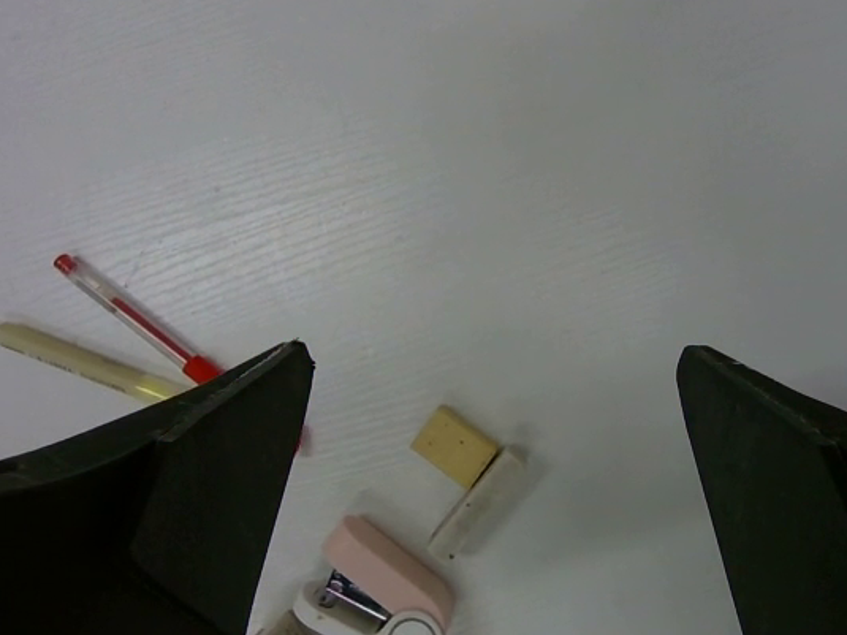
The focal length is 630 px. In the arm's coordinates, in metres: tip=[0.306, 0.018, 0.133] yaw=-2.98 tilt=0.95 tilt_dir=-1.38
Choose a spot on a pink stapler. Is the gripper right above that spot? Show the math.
Pink stapler: pixel (380, 605)
Where the gripper would land: (508, 343)
Offset right in the image ≈ -0.054 m
Offset up in the image ≈ -0.107 m
Image right, in the arm's axes = (cos(yaw), sin(yaw)) = (cos(-2.98), sin(-2.98)) = (-0.987, -0.161)
Image up, in the arm's axes = (-sin(yaw), cos(yaw)) = (0.161, -0.987)
Move = offset right * image right + offset up * image up = -0.054 * (-0.987, -0.161) + (-0.107) * (0.161, -0.987) = (0.036, 0.114) m
Target = tip + move = (0.306, 0.018) + (0.036, 0.114) = (0.342, 0.132) m
Length of the move = sqrt(0.036^2 + 0.114^2) = 0.120 m
Lined up (within 0.02 m)? 0.120 >= 0.02, so no
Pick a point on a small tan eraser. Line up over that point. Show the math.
Small tan eraser: pixel (448, 441)
Where the gripper would land: (508, 343)
Offset right in the image ≈ -0.026 m
Offset up in the image ≈ -0.041 m
Image right, in the arm's axes = (cos(yaw), sin(yaw)) = (cos(-2.98), sin(-2.98)) = (-0.987, -0.161)
Image up, in the arm's axes = (-sin(yaw), cos(yaw)) = (0.161, -0.987)
Move = offset right * image right + offset up * image up = -0.026 * (-0.987, -0.161) + (-0.041) * (0.161, -0.987) = (0.019, 0.045) m
Target = tip + move = (0.306, 0.018) + (0.019, 0.045) = (0.325, 0.063) m
Length of the move = sqrt(0.019^2 + 0.045^2) = 0.049 m
Already lined up (within 0.02 m)? 0.049 >= 0.02, so no
